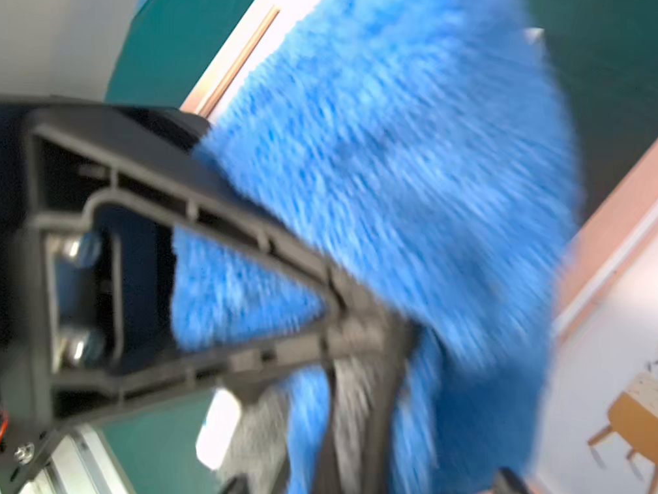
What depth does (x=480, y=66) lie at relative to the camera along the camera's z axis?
3.01 inches

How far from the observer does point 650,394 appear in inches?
7.25

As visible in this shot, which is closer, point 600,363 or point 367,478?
point 367,478

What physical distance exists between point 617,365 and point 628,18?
215mm

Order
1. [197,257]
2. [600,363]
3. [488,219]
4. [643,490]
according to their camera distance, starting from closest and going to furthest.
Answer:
[488,219] < [197,257] < [643,490] < [600,363]

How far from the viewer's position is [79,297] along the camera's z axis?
0.099 metres

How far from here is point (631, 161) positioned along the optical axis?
0.240 m

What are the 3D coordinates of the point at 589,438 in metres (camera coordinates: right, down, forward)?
(0.119, 0.082, 0.188)

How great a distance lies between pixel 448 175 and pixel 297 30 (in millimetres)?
42

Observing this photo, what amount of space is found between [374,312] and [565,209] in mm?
38

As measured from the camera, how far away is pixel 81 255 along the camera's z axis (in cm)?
9.4

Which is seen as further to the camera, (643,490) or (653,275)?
(653,275)

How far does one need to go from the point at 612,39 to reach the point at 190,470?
380mm

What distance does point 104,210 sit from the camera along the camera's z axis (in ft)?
0.309

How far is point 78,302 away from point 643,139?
0.283 m

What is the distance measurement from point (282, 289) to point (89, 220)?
0.041m

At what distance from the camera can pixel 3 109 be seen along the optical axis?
0.271 ft

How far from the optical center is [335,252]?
79mm

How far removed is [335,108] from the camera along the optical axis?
8.1 centimetres

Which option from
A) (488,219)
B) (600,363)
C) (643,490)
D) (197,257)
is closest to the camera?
(488,219)

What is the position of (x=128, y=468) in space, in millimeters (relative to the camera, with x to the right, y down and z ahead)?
(-143, 150, 317)

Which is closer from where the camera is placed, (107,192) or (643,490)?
(107,192)

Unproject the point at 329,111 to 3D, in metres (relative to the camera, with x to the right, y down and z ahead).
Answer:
(0.000, -0.022, 0.081)
